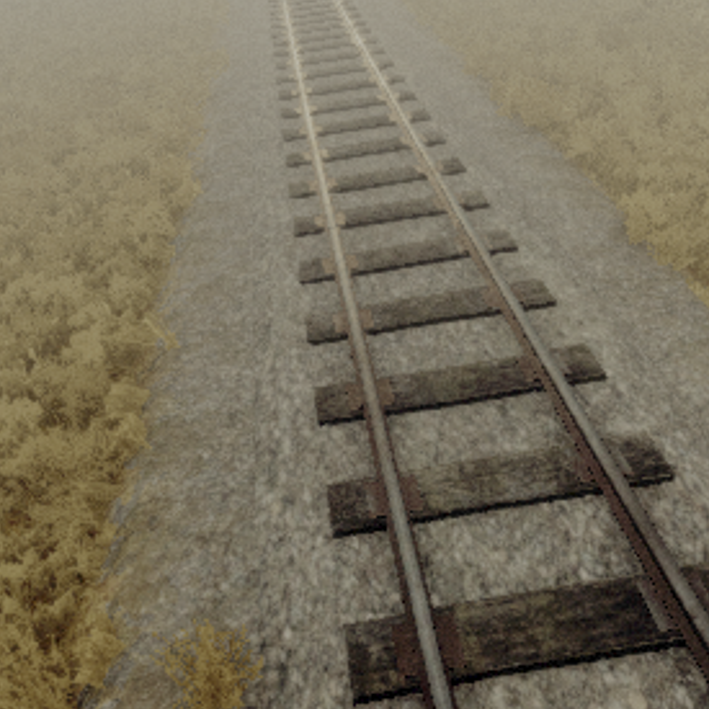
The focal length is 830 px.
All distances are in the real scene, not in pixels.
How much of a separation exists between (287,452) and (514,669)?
2534 mm

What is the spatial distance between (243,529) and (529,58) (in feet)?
42.2

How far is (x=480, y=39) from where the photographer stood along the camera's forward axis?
18323mm

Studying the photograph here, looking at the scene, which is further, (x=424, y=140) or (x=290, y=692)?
(x=424, y=140)

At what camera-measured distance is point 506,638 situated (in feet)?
17.9

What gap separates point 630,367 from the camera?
7532 millimetres

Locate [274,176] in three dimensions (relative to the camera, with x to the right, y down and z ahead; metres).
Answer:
(-1.22, -2.72, 12.14)

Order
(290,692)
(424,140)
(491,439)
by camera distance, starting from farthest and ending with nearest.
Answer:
(424,140) → (491,439) → (290,692)

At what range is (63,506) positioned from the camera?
24.8 ft

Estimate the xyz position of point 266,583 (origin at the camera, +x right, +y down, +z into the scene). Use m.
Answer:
(-0.62, 1.50, 6.19)

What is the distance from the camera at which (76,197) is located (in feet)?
44.2

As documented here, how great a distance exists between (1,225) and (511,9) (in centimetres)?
1417

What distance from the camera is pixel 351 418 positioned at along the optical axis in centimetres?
729

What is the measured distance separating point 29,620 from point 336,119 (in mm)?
9765

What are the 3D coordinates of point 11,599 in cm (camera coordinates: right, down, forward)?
(-254, 171, 653)

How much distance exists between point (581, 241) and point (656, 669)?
5510 millimetres

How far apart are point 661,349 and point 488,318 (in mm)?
1593

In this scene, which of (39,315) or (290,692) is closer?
(290,692)

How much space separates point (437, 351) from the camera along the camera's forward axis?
26.2ft

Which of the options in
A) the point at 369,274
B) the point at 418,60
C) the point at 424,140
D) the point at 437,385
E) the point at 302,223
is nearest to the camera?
the point at 437,385

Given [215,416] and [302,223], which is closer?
[215,416]

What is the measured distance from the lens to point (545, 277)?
350 inches

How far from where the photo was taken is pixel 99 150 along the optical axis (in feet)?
50.4
